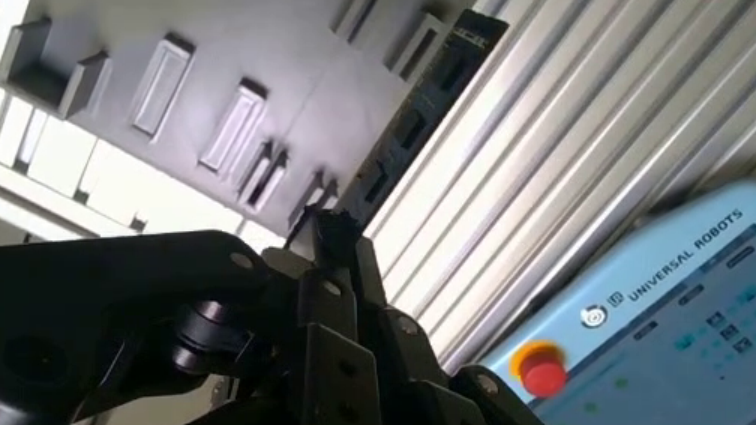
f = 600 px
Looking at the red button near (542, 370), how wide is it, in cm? Approximately 2.6 cm.
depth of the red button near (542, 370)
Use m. Approximately 0.385 m.
